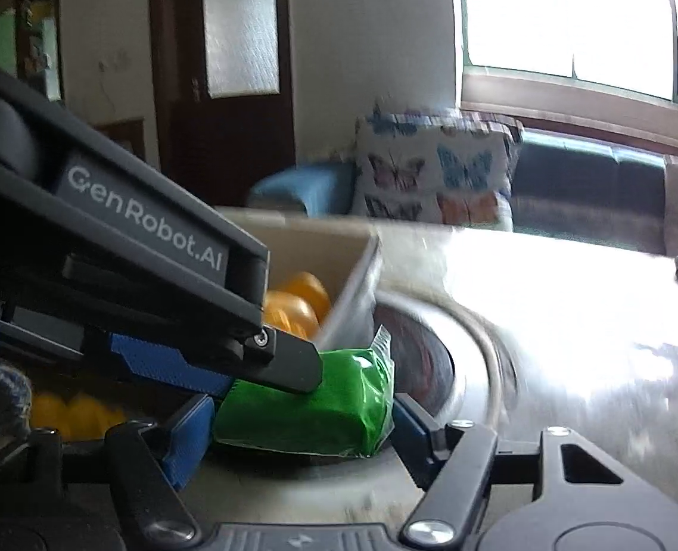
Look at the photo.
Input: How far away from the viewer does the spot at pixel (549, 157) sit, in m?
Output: Looks like 1.64 m.
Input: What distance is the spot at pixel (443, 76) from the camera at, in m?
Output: Around 1.80 m.
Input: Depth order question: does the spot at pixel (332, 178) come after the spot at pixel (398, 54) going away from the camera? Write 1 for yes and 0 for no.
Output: 0
